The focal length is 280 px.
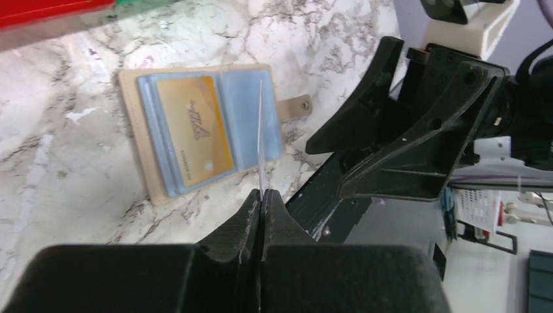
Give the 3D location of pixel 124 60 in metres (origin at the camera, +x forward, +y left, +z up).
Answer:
(0.206, 0.114, 0.073)

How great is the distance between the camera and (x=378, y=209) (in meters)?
0.510

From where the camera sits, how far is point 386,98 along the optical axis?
0.827 feet

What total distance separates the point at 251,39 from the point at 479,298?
2.644 meters

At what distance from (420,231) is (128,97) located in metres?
0.698

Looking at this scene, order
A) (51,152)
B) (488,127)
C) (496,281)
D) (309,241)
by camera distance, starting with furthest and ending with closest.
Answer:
(496,281)
(488,127)
(51,152)
(309,241)

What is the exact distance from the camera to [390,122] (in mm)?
259

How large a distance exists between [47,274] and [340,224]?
1.350 ft

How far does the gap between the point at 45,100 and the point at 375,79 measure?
0.241 metres

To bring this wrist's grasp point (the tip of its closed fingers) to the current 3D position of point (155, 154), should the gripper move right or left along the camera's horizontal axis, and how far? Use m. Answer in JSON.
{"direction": "left", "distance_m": 0.088}

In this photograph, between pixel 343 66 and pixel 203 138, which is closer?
pixel 203 138

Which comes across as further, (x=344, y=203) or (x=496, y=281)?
(x=496, y=281)

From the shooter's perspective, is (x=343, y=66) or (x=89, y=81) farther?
(x=343, y=66)

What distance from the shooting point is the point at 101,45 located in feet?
0.640

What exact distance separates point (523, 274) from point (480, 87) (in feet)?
9.032

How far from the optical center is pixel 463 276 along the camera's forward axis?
2269 millimetres

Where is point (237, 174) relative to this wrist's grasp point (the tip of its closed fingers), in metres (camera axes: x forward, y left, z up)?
(0.133, 0.034, 0.004)

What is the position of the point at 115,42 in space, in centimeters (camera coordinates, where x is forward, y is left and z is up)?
(20.2, 11.8, 8.5)

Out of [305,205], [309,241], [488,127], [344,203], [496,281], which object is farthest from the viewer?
[496,281]

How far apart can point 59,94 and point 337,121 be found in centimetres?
20.6

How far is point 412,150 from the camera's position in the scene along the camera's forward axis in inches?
7.98

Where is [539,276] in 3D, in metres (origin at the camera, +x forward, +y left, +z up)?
(2.045, -1.900, -0.854)

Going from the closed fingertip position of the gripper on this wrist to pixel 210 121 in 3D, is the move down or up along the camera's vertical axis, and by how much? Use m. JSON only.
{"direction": "up", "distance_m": 0.052}

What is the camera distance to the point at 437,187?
21.0cm

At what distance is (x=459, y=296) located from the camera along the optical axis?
216.3cm

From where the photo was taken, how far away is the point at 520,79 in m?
0.227

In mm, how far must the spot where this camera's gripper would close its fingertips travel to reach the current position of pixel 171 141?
108
